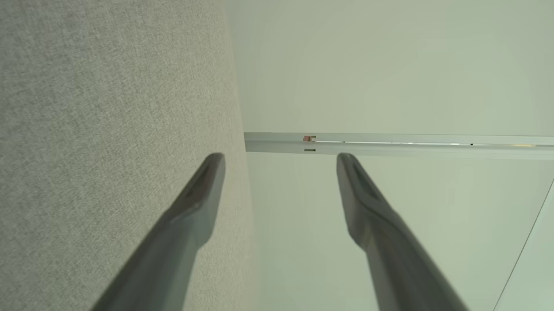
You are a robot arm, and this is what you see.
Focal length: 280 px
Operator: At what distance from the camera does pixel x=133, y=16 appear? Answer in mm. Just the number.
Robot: 182
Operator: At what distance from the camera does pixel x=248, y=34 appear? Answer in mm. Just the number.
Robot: 708
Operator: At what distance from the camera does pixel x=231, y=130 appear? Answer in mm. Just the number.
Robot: 393
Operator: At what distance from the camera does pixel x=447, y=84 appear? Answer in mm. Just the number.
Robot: 687
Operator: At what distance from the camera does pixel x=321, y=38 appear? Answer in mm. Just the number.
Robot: 686
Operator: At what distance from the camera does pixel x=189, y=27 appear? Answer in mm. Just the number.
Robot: 259
